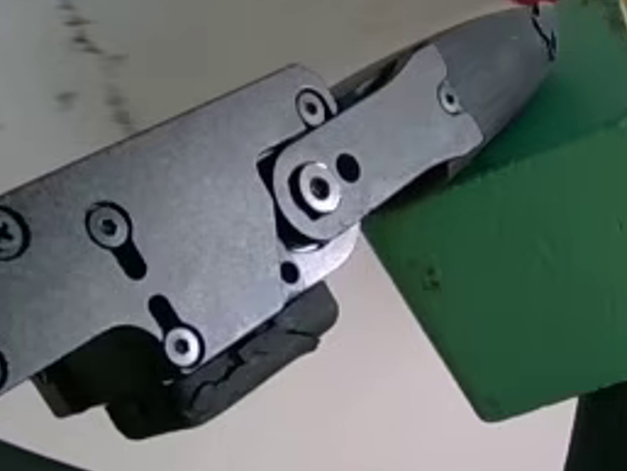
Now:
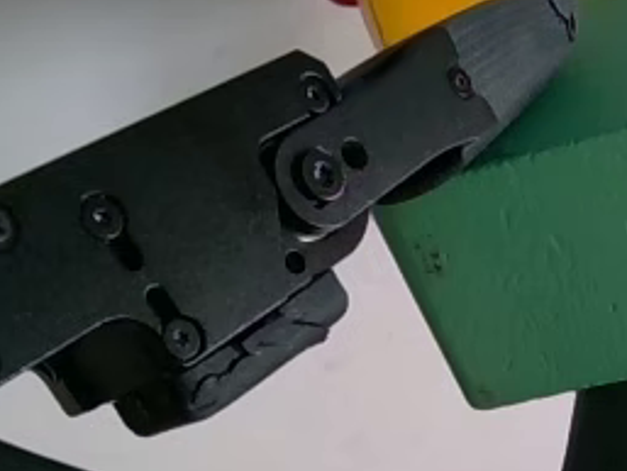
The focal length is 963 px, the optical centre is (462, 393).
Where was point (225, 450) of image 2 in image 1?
[454, 458]
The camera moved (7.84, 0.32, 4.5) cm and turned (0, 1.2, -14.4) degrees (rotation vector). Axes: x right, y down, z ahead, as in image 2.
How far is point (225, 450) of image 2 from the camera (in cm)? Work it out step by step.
In image 1: (454, 458)
Lens distortion: small
Without the rotation = (454, 458) rotated by (0, -1.2, 14.4) degrees = (418, 451)
Disparity in x = 418 - 225 = 193 px
Pixels from centre = 418 - 462 = -44 px
Depth = (focal length * move right - pixels from centre * move ahead) / disparity = (963 * 7.84 - (-44) * 4.5) / 193 = (7549.92 - (-198)) / 193 = 7747.92 / 193 = 40.1 cm
